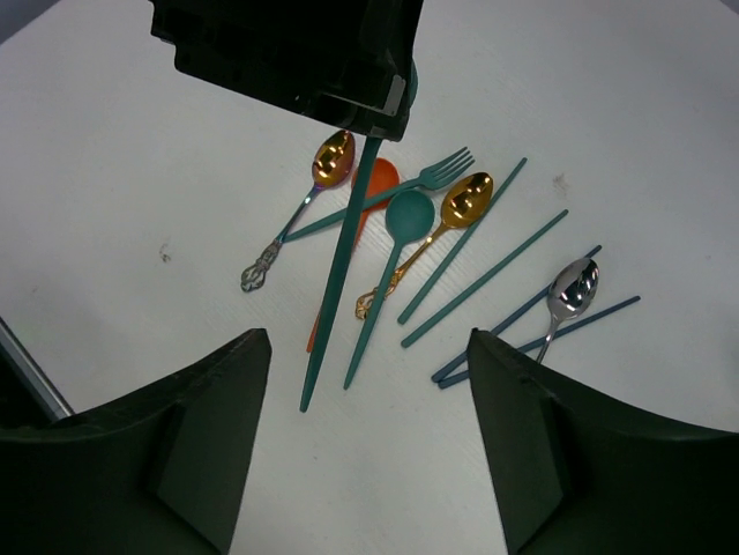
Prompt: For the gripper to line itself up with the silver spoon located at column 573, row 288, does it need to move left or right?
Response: Right.

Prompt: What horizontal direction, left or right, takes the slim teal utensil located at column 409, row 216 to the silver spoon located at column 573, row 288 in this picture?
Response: Right.

